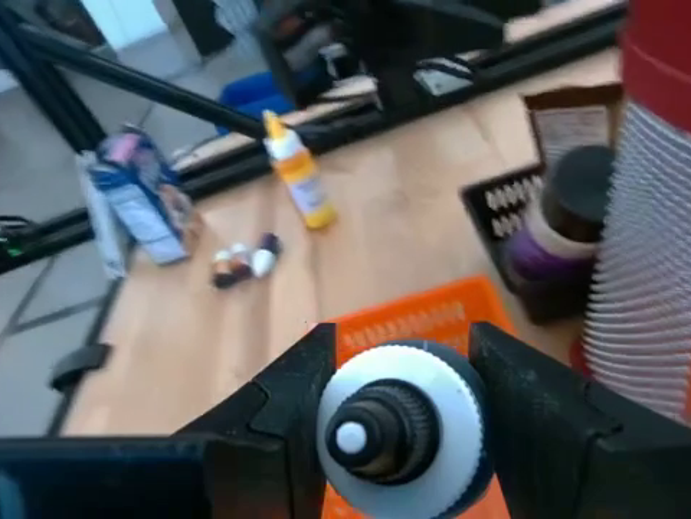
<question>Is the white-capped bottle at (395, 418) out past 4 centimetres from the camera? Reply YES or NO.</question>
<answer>YES</answer>
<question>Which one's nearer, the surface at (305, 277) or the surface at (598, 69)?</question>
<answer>the surface at (305, 277)</answer>
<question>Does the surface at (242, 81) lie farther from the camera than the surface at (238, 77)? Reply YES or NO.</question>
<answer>NO</answer>
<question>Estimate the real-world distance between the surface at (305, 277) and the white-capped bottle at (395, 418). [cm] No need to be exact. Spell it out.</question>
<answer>thirty-four centimetres</answer>
